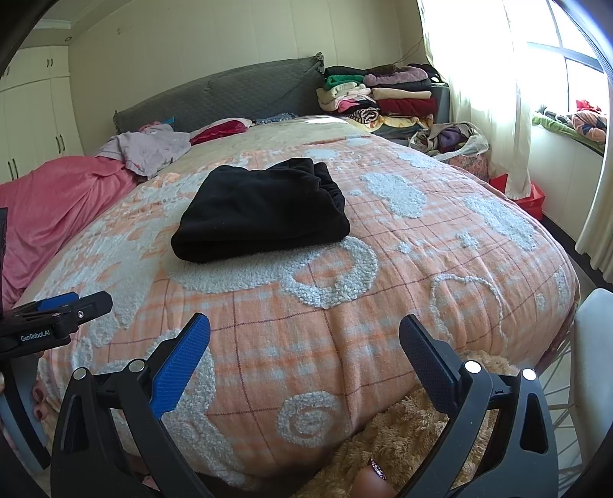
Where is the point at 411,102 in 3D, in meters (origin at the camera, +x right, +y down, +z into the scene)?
(0.808, -1.126, 1.381)

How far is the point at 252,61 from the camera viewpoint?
67.19 inches

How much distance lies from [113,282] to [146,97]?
8.304 feet

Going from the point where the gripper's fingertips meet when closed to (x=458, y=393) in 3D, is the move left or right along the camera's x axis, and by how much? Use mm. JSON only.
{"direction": "right", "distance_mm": 48}

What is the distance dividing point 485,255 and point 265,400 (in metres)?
0.269

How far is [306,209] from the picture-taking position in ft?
0.782

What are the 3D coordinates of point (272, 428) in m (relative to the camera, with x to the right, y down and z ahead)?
(-0.025, 0.138, 0.144)

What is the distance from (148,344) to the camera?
179 millimetres

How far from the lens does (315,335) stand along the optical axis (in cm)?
18.3

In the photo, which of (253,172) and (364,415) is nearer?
(364,415)

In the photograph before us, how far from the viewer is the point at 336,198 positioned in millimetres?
250

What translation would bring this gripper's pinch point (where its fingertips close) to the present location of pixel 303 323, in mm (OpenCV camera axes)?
(-2, 24, 63)

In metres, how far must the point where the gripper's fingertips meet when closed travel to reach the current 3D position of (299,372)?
0.068

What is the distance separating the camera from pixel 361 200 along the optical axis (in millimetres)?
326

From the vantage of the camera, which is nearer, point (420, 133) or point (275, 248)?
point (275, 248)

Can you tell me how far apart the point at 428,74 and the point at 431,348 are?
218.8cm

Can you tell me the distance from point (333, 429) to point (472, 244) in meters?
0.246

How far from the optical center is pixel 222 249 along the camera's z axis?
25.0cm

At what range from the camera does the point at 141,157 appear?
0.830 m

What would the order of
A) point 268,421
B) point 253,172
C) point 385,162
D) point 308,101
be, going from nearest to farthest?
1. point 268,421
2. point 253,172
3. point 385,162
4. point 308,101

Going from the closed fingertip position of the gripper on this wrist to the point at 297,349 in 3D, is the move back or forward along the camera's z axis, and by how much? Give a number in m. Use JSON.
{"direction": "forward", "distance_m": 0.047}

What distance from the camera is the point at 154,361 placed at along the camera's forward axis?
0.068 m

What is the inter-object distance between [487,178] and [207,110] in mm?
2322

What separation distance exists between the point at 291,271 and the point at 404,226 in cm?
14.6

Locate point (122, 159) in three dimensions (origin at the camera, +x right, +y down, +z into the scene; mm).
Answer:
(-812, -410, 755)

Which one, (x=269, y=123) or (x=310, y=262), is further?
(x=269, y=123)

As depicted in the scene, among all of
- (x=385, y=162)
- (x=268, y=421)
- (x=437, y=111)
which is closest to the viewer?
(x=268, y=421)
